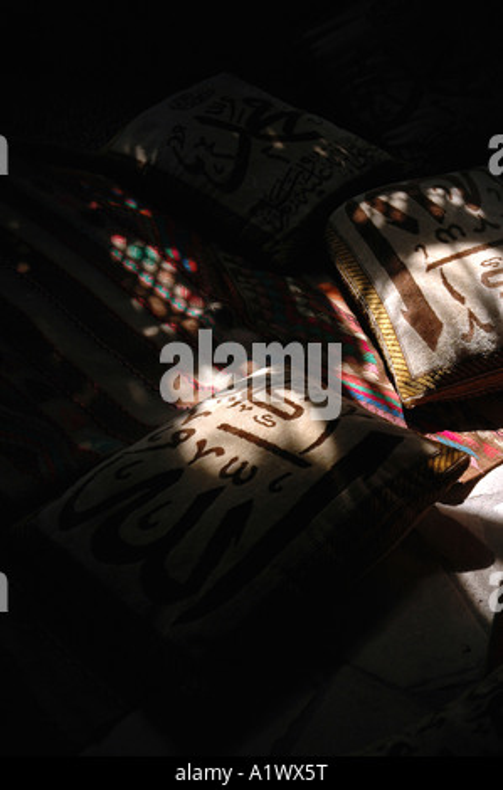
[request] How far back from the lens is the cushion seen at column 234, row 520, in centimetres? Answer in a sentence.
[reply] The cushion seen at column 234, row 520 is at a depth of 107 cm.
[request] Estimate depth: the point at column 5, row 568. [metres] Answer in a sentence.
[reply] The point at column 5, row 568 sits 1.14 m from the camera.
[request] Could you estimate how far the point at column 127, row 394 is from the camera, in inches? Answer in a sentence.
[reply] The camera sees the point at column 127, row 394 at a depth of 56 in.
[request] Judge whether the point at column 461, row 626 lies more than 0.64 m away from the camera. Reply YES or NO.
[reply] YES
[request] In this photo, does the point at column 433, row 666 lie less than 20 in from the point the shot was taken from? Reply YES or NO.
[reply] NO
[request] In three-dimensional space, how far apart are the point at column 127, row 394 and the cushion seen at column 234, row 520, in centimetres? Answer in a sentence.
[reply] The actual distance between the point at column 127, row 394 and the cushion seen at column 234, row 520 is close to 41 cm.
